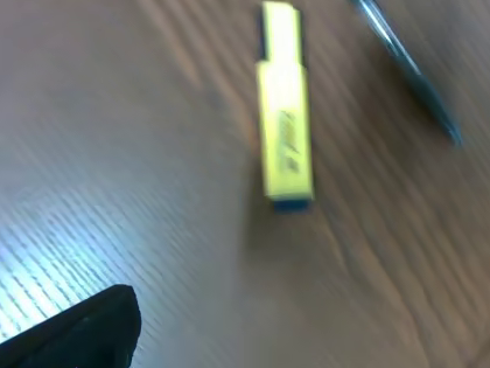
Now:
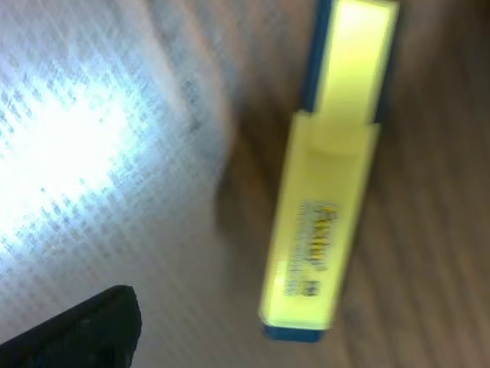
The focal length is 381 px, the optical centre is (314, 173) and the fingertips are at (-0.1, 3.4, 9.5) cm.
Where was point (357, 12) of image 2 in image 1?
[277, 8]
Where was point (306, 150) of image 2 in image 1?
[269, 80]
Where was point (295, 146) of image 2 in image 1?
[262, 79]
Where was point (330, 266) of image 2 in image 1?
[300, 150]
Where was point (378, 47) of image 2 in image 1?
[292, 23]
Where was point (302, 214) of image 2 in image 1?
[276, 119]
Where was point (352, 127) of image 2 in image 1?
[290, 65]
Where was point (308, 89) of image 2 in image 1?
[263, 52]
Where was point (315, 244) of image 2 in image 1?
[287, 136]
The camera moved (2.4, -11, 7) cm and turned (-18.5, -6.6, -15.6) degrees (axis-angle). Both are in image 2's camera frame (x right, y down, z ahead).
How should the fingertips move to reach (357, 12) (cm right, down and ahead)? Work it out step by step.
In image 1: (277, 8)
Lens distortion: small
Corrected for the turn = (277, 8) rotated by (18.5, 6.6, 15.6) degrees = (393, -167)
Shift in y = -167 − 12 = -179 px
Pixels from centre = -167 − 173 = -340 px
Depth = (focal length × move down − pixels from centre × move ahead) / shift = (381 × (-11) − (-340) × 7) / (-179) = (-4191 − (-2380)) / (-179) = -1811 / (-179) = 10.1 cm
Right of the camera = (x − centre x) × depth / focal length = (357 − 314) × 10.1 / 381 = 1.1 cm
Down from the camera = (y − centre y) × depth / focal length = (12 − 173) × 10.1 / 381 = -4.3 cm
Offset = (right, down, depth) − fingertips = (1.1, -4.3, 10.1) − (-0.1, 3.4, 9.5) = (1.2, -7.7, 0.6) cm
If I closed now, would that point be between the fingertips? no
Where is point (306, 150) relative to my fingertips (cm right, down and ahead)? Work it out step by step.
In image 1: (269, 80)
Lens distortion: small
Corrected for the turn = (269, 80) rotated by (18.5, 6.6, 15.6) degrees = (359, -69)
Shift in y = -69 − 150 = -219 px
Pixels from centre = -69 − 173 = -242 px
Depth = (focal length × move down − pixels from centre × move ahead) / shift = (381 × (-11) − (-242) × 7) / (-219) = (-4191 − (-1694)) / (-219) = -2497 / (-219) = 11.4 cm
Right of the camera = (x − centre x) × depth / focal length = (306 − 314) × 11.4 / 381 = -0.2 cm
Down from the camera = (y − centre y) × depth / focal length = (150 − 173) × 11.4 / 381 = -0.7 cm
Offset = (right, down, depth) − fingertips = (-0.2, -0.7, 11.4) − (-0.1, 3.4, 9.5) = (-0.1, -4.1, 1.9) cm
If I closed now, would that point be between the fingertips? no
